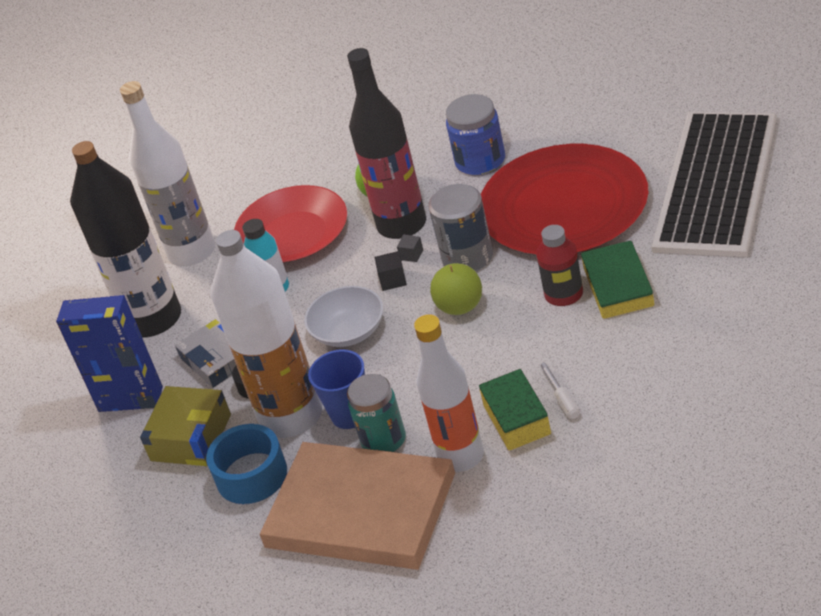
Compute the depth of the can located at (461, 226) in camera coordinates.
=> I'd say 2.28 m.
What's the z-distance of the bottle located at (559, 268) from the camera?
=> It's about 2.21 m away.
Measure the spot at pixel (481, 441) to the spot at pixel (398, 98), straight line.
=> About 0.79 m.
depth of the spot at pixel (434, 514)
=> The spot at pixel (434, 514) sits about 2.01 m away.
